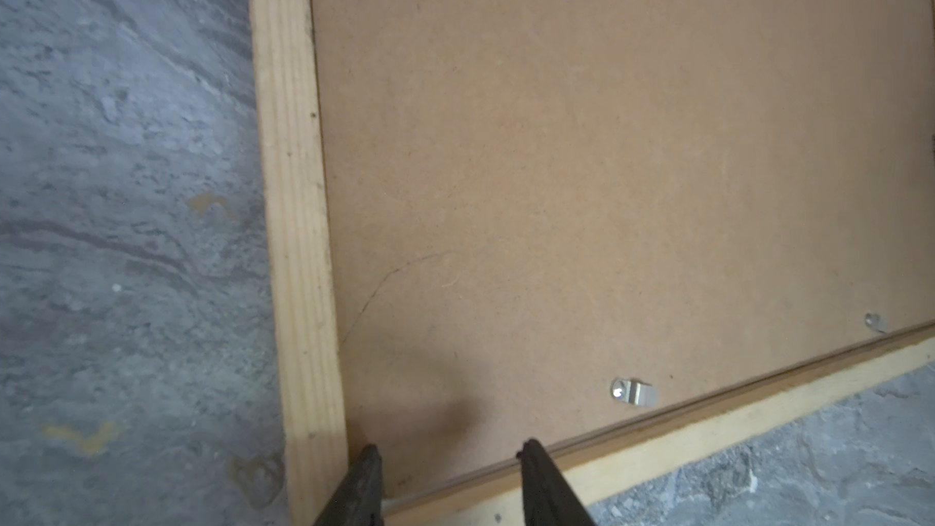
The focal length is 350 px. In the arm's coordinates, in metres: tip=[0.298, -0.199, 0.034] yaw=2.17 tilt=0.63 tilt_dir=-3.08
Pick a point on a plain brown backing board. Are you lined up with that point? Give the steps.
Plain brown backing board: at (636, 179)
Going straight down, the gripper lands at: (425, 435)
Gap right in the picture ≈ 0.090 m
Gap up in the picture ≈ 0.087 m
Picture right, in the arm's axes = (cos(yaw), sin(yaw)) = (cos(2.17), sin(2.17)) = (-0.564, 0.826)
Picture up, in the arm's axes = (-sin(yaw), cos(yaw)) = (-0.826, -0.564)
Move = gap right · picture right + gap up · picture up = 0.090 · (-0.564, 0.826) + 0.087 · (-0.826, -0.564) = (-0.123, 0.025) m
Target = tip + move = (0.298, -0.199) + (-0.123, 0.025) = (0.175, -0.174) m
Length of the move = √((-0.123)² + 0.025²) = 0.126 m
Lined up (within 0.02 m)? 0.126 ≥ 0.02, so no
